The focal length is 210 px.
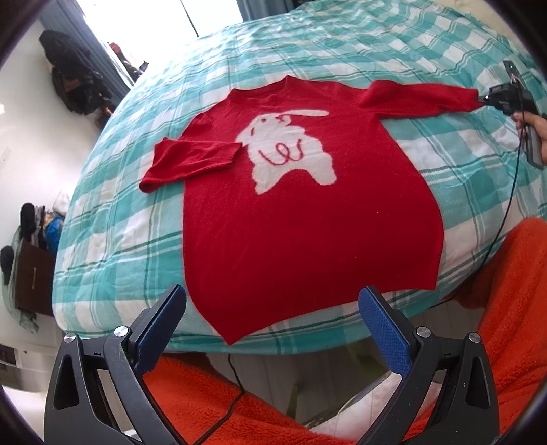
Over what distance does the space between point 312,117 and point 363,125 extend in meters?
0.095

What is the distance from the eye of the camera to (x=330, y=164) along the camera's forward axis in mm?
281

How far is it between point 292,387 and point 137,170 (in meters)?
0.805

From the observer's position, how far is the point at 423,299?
9.55 inches

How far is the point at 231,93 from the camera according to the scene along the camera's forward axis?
0.422 metres

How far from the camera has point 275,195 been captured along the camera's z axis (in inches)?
11.03

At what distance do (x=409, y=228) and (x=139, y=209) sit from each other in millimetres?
451

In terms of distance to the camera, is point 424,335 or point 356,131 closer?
point 424,335

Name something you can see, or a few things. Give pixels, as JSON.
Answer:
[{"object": "bed", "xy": [427, 45]}]

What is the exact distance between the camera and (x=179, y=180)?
350mm

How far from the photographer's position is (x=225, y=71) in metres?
0.538

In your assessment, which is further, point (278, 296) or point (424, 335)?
point (278, 296)

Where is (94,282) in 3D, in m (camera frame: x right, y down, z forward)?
(-0.354, 0.113, 0.301)

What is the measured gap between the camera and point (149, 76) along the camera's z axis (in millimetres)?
831

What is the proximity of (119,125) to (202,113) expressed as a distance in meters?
0.501

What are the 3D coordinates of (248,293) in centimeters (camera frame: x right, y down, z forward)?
(-2.7, 8.1, 24.3)

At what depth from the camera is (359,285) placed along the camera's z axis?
231 millimetres

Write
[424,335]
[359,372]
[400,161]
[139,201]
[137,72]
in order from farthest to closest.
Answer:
[137,72] → [359,372] → [139,201] → [400,161] → [424,335]
